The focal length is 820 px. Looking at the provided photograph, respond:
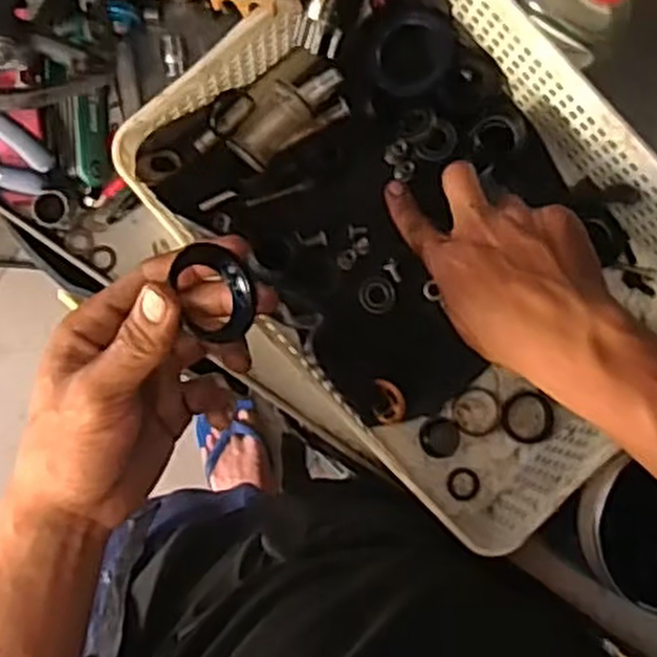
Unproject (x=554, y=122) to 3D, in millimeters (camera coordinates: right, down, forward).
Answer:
(151, -137, 538)

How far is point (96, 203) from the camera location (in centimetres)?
53.1

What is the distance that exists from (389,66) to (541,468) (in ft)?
0.94

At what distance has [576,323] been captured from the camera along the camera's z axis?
1.380ft

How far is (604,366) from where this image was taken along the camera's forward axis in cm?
40.9

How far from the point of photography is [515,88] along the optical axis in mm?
540

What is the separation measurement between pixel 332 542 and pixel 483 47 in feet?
1.08

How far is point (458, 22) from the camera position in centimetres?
53.5

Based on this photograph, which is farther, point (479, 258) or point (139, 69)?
point (139, 69)

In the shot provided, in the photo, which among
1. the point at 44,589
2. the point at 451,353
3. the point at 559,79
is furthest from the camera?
the point at 451,353

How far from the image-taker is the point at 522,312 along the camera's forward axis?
43.8 cm

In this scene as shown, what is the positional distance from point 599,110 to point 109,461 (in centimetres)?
35.0

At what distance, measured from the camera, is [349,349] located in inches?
21.52

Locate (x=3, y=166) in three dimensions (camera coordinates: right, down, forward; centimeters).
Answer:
(-20.9, -10.4, 52.8)

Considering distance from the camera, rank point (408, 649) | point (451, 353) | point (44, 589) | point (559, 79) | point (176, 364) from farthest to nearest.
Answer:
point (451, 353) > point (559, 79) > point (176, 364) > point (44, 589) > point (408, 649)

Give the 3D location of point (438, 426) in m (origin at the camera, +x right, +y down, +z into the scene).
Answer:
(0.073, 0.065, 0.546)

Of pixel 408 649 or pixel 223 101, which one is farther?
pixel 223 101

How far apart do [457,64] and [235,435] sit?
0.92m

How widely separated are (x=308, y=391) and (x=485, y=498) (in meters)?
0.15

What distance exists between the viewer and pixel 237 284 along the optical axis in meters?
0.40

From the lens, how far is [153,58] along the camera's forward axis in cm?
54.8

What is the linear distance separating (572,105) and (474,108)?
2.69 inches

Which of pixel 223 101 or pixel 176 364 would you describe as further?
pixel 223 101
